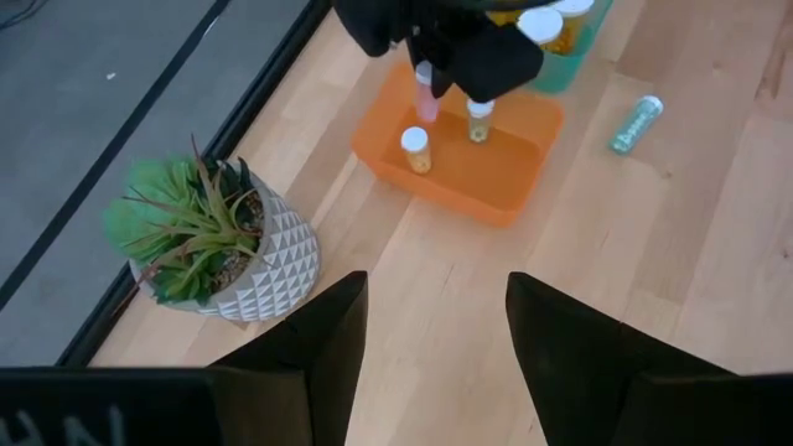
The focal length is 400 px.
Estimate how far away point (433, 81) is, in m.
0.366
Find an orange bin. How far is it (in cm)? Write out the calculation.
Position in the image: (480, 180)
Endpoints: (373, 105), (539, 169)
Size in pixels = √((539 - 373)² + (169 - 105)²) = 178 px
Actual size ≈ 19.3 cm
Depth = focal length × actual size / size in pixels = 400 × 19.3 / 178 = 43.4 cm
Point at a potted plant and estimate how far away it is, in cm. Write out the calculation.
Position in the image: (218, 245)
Endpoints: (155, 295), (266, 184)
Size in pixels = √((266 - 155)² + (295 - 184)²) = 157 px
Actual size ≈ 12.3 cm
Depth = focal length × actual size / size in pixels = 400 × 12.3 / 157 = 31.3 cm
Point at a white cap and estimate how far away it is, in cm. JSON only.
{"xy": [540, 22], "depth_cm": 42.1}
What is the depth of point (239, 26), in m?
1.781
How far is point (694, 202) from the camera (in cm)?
40.1
